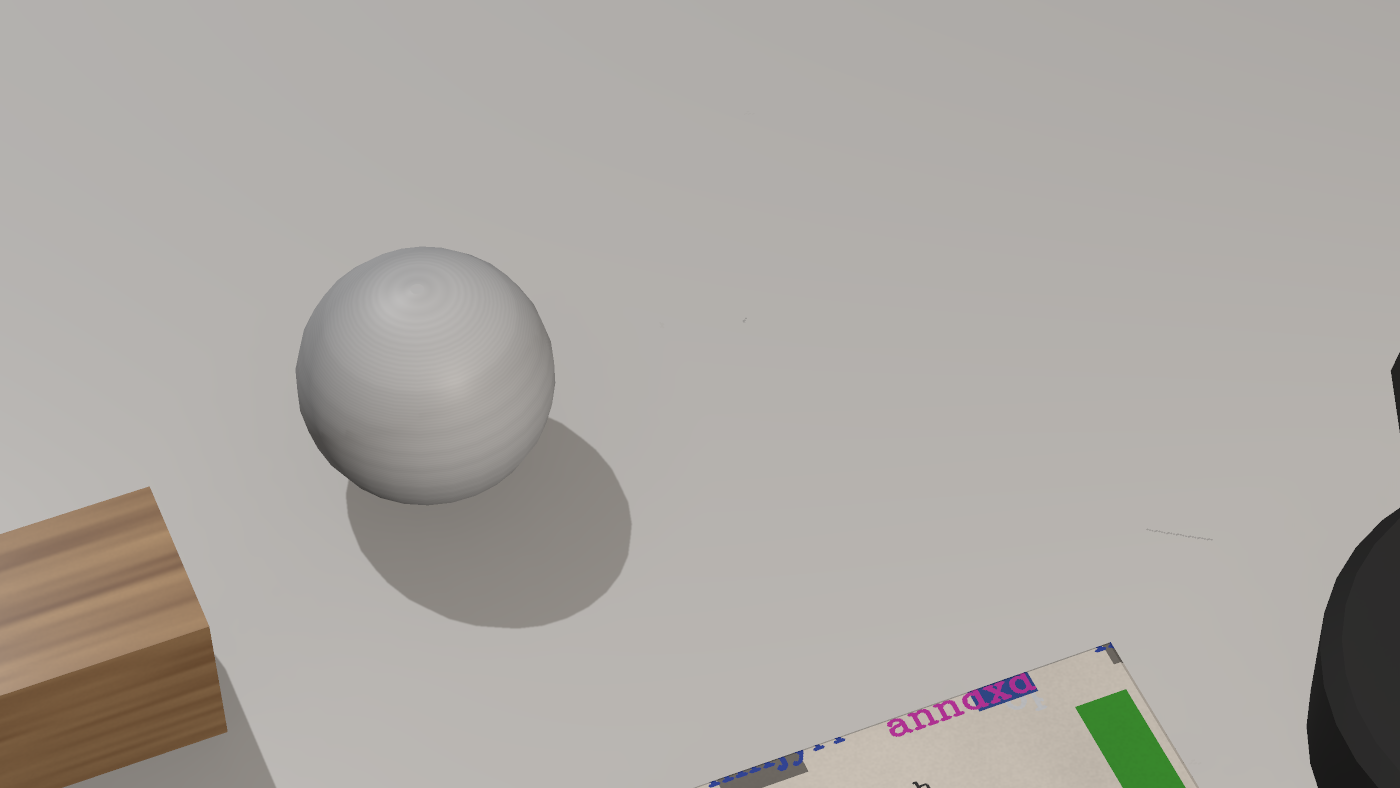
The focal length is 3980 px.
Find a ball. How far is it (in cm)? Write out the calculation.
Position in the image: (425, 376)
Endpoints: (369, 260), (481, 492)
Apparent size = √((481 − 369)² + (492 − 260)²) = 258 px
Actual size ≈ 5.6 cm
Distance = focal length × actual size / apparent size = 3980 × 5.6 / 258 = 86.4 cm
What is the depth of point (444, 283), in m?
0.854
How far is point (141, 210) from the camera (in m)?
0.946
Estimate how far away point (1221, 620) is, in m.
0.863
